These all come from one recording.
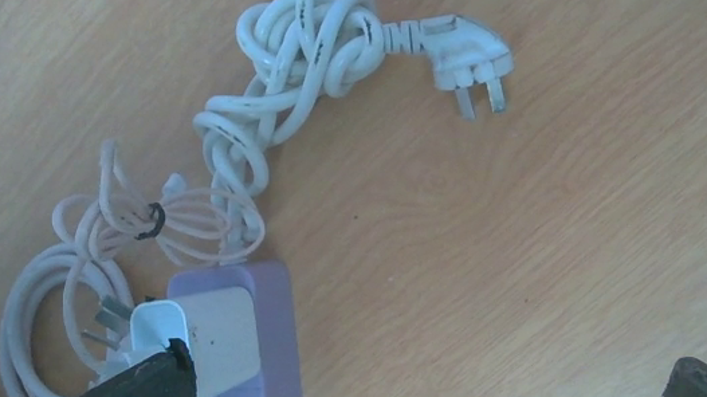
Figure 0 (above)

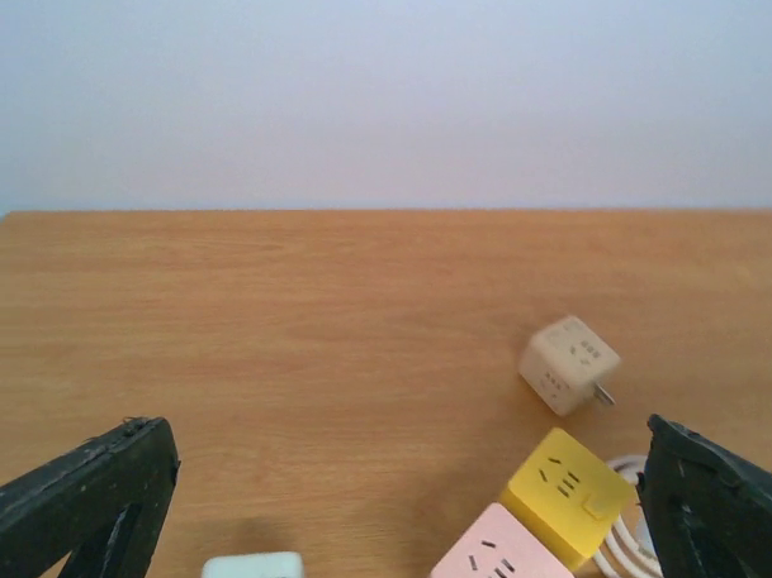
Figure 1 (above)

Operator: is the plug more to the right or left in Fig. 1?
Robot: right
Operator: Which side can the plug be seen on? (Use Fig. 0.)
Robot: right
